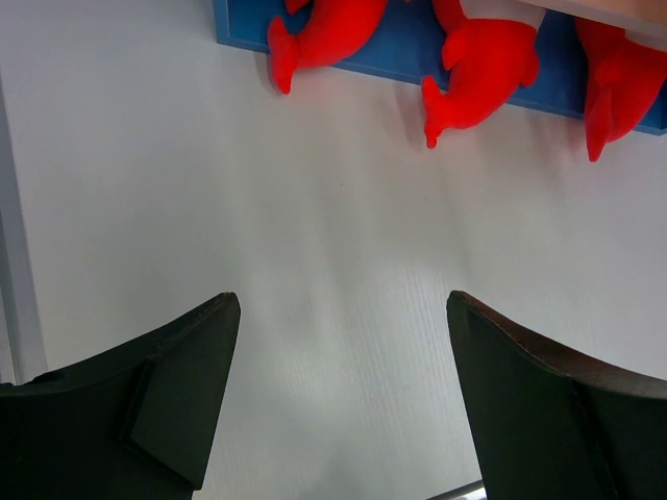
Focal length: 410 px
The spot at (x=139, y=392) and the spot at (x=292, y=299): which one is nearer to the camera? Reply in plain English. Answer: Going with the spot at (x=139, y=392).
Can you see whether the spot at (x=128, y=310) or the spot at (x=556, y=290) is farther from the camera? Reply in plain English. Answer: The spot at (x=556, y=290) is deeper.
Depth of the spot at (x=518, y=470) from the viewer? Reply in plain English. Answer: 89 mm or so.
distance camera the spot at (x=356, y=39)
Reply in plain English. Answer: It's roughly 351 mm from the lens.
Estimate the distance from the camera to the spot at (x=124, y=436). Reply in plain English. Answer: About 74 mm.
